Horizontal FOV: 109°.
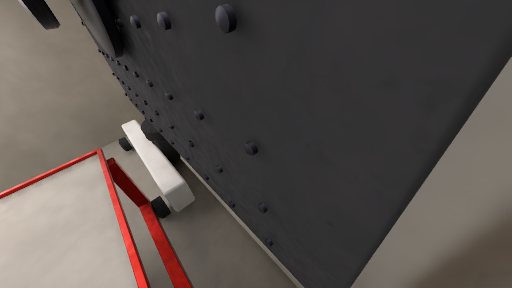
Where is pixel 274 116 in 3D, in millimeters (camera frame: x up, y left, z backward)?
(42, -28, -283)

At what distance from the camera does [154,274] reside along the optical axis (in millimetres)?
1394

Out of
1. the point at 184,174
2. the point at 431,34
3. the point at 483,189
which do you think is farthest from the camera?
the point at 184,174

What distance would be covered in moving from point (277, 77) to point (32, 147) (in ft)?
11.658

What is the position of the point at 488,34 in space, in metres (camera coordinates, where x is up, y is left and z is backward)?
(0.061, -0.129, -0.103)

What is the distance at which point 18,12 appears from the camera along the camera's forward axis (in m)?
1.890

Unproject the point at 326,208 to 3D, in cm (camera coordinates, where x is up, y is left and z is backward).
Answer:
(-10.6, -11.6, -30.5)

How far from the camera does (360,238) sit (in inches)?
10.95

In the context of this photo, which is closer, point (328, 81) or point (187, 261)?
point (328, 81)

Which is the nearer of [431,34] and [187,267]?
[431,34]

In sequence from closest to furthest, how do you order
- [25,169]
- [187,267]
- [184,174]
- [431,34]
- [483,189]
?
[431,34], [483,189], [187,267], [184,174], [25,169]

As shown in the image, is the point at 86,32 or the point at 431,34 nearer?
the point at 431,34

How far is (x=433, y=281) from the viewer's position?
36.9 cm

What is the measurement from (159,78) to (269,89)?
579 mm

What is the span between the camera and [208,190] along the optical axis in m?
1.941

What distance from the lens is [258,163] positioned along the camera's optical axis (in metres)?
0.412

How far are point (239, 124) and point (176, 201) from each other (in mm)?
1523

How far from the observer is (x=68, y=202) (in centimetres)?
101.3

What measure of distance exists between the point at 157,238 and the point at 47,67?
97.36 inches

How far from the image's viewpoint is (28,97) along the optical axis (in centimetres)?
216.0

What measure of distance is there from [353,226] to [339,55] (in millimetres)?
240

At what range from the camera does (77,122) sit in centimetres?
253.9

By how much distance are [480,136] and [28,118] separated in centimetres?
361.6
